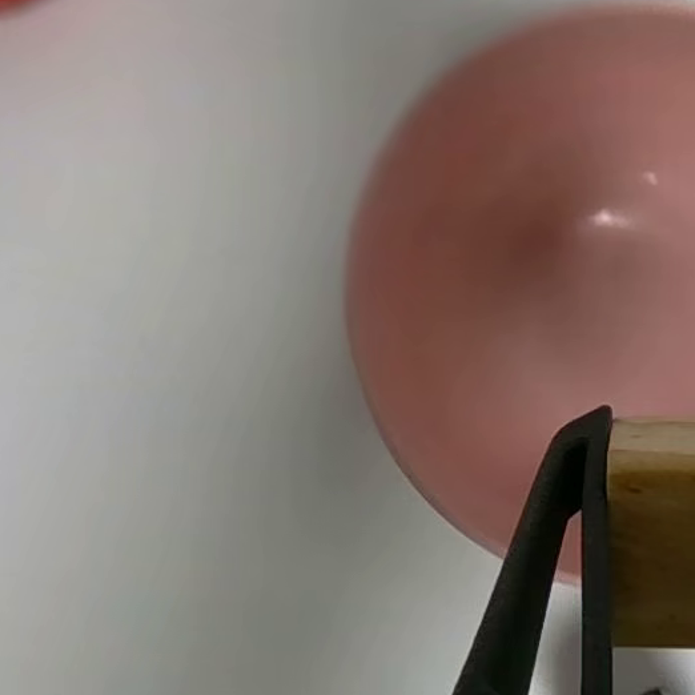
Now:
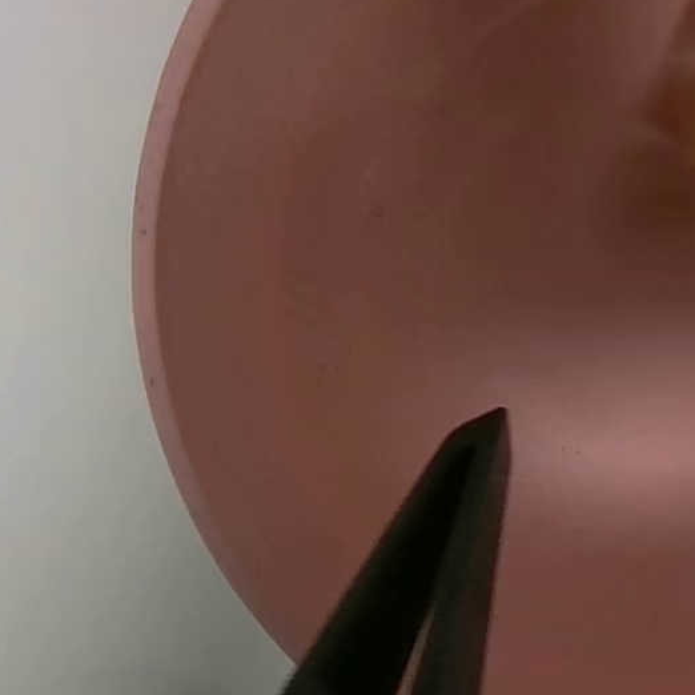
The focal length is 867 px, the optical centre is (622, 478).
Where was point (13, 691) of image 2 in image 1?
[168, 618]
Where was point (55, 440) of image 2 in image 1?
[218, 433]
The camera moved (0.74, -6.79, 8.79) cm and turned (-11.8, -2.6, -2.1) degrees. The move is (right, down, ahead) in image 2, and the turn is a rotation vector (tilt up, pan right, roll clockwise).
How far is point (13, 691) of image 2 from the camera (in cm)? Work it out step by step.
Same point in image 1: (168, 618)
Lens distortion: too large to triangulate
Depth by eye ≈ 20.0 cm
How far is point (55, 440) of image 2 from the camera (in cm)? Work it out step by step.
Same point in image 1: (218, 433)
Lens distortion: small
With the camera's turn undone = (218, 433) rotated by (11.8, 2.6, 2.1) degrees = (257, 238)
Shift in x = 257 − 55 = 202 px
Pixels from centre = 257 − 622 = -365 px
Depth = (focal length × move right − pixels from centre × move ahead) ÷ shift = (867 × 0.74 − (-365) × 8.79) ÷ 202 = (641.58 − (-3208.35)) ÷ 202 = 3849.93 ÷ 202 = 19.1 cm
